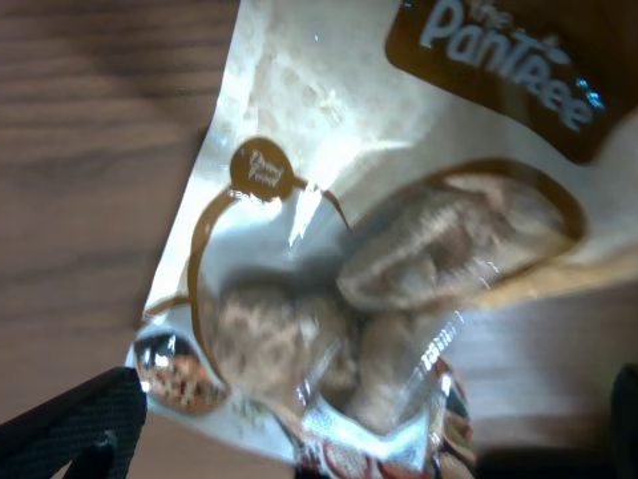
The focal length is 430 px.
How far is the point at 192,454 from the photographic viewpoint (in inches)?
10.07

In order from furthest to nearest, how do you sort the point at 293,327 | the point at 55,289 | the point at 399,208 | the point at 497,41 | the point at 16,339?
the point at 16,339 → the point at 55,289 → the point at 293,327 → the point at 399,208 → the point at 497,41

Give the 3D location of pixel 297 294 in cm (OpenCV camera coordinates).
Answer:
(-0.8, 2.0, 15.9)

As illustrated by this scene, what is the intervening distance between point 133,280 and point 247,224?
0.214ft

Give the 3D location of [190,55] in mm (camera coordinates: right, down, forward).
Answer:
(-41, -59, 140)

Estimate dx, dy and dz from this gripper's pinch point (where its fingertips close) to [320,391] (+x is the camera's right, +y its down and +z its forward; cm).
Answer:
(-0.5, 1.8, 5.2)

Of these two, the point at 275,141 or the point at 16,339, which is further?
the point at 16,339

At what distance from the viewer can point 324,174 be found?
0.484ft

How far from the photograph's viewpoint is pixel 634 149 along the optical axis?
103 mm

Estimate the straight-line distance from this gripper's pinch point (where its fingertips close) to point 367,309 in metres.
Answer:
0.05

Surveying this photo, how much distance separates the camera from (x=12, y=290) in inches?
7.96

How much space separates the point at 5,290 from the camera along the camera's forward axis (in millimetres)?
203

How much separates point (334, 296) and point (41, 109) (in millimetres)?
121

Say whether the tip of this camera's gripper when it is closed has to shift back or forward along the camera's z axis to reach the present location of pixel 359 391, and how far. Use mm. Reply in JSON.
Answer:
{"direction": "back", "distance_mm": 17}

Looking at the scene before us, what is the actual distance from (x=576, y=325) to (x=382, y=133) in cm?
12.2

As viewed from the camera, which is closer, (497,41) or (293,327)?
(497,41)

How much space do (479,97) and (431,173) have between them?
0.080 feet

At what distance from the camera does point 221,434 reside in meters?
0.18

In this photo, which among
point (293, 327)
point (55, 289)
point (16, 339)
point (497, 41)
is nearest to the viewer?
point (497, 41)

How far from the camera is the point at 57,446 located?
2.76 inches

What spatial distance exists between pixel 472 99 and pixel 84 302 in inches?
7.22

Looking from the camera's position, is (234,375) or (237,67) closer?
(237,67)

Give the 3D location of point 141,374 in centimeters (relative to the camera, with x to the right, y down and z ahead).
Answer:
(-7.6, 5.8, 18.9)

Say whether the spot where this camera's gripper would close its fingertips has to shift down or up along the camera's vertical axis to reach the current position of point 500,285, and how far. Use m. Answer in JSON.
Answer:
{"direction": "up", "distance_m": 0.019}

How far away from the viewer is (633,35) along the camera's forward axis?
0.09 metres

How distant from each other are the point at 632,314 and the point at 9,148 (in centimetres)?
25.4

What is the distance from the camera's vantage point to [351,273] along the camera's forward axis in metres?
0.15
